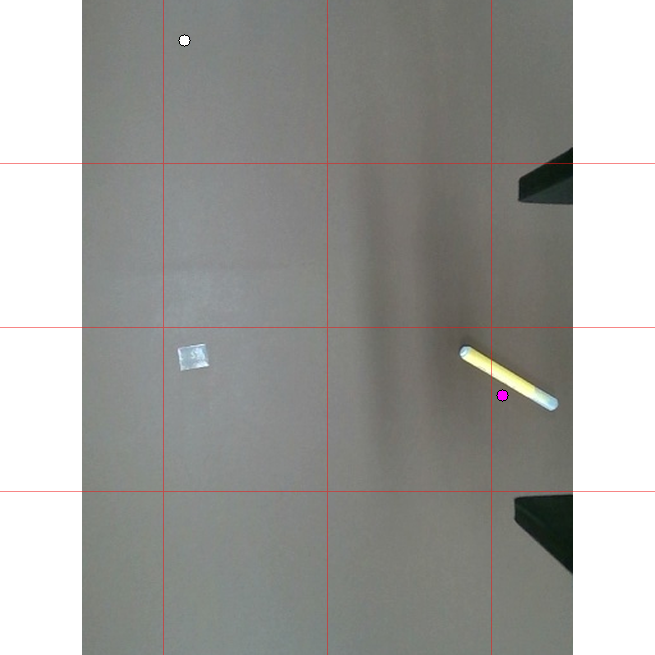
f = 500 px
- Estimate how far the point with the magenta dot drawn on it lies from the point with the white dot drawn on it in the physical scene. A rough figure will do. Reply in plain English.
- 52 centimeters or so.
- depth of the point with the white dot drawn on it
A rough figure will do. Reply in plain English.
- Roughly 51 centimeters from the viewpoint.
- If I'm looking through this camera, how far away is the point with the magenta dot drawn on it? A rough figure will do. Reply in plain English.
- Approximately 57 centimeters.
